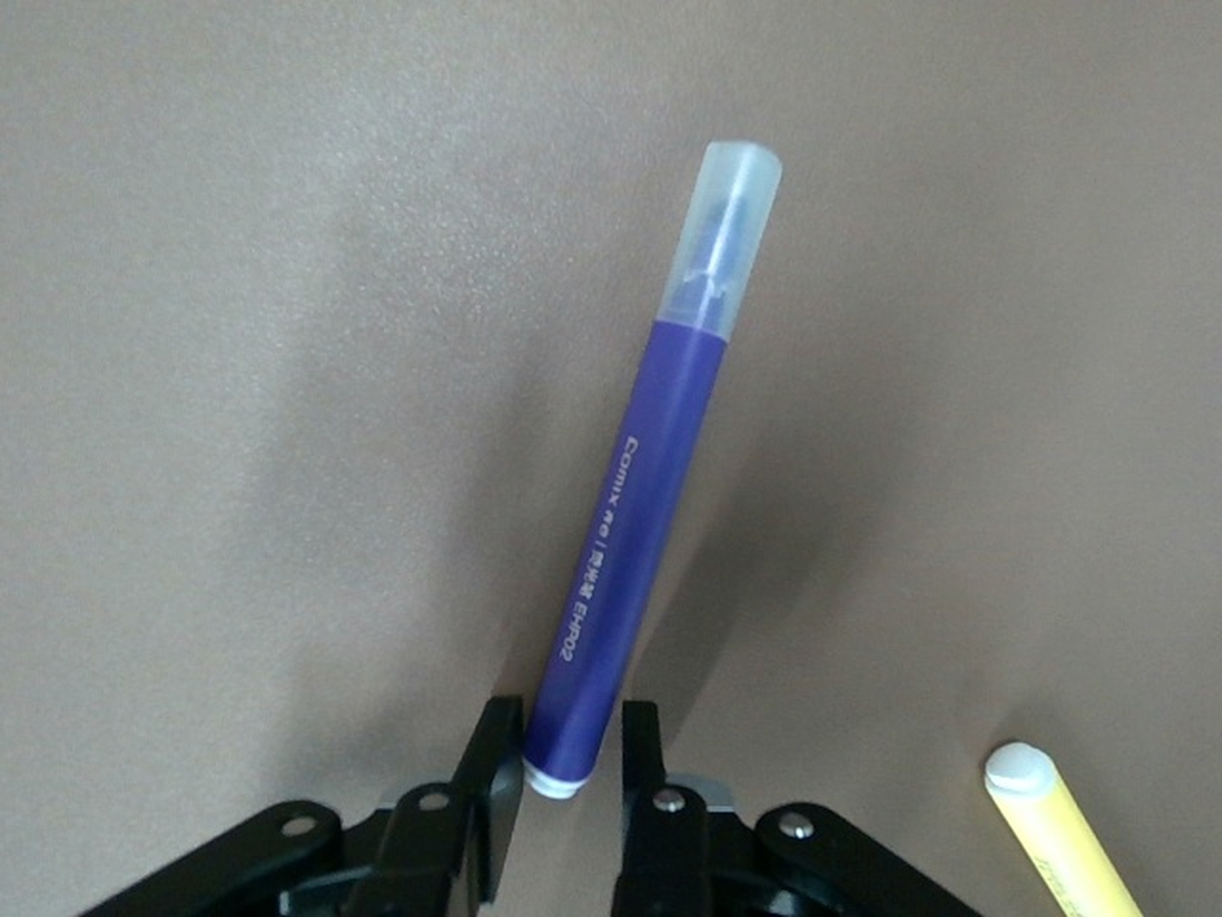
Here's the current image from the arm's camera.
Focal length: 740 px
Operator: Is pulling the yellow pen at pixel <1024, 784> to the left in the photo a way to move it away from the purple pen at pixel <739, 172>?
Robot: No
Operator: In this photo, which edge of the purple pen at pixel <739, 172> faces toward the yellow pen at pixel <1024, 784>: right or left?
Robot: Right
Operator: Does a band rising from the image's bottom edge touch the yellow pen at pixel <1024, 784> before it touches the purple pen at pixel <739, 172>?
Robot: Yes
